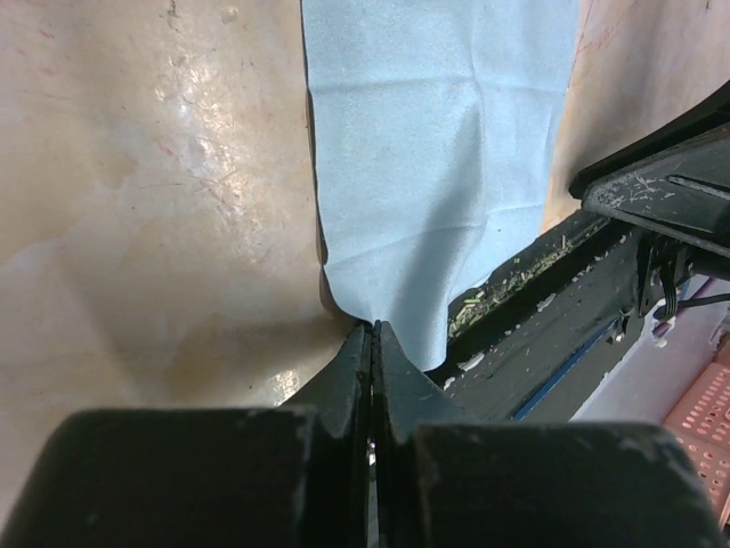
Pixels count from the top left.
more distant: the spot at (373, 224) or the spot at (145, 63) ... The spot at (373, 224)
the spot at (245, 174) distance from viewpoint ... 4 inches
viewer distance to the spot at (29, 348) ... 4 inches
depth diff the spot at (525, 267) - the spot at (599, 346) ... -2 inches
